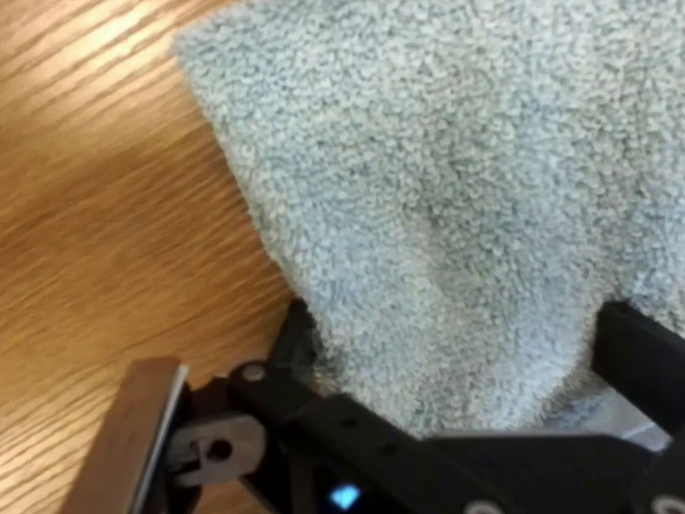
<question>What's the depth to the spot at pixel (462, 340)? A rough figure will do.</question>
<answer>Approximately 16 centimetres.</answer>
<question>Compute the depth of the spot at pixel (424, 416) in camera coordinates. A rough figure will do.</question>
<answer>Approximately 16 centimetres.</answer>
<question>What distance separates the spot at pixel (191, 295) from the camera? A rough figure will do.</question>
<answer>Approximately 16 centimetres.</answer>
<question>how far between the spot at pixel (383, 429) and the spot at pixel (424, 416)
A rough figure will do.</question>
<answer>Approximately 8 centimetres.</answer>
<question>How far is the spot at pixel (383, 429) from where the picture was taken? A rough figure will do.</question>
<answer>Approximately 9 centimetres.</answer>
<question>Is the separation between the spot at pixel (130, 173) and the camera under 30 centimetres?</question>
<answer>Yes.</answer>
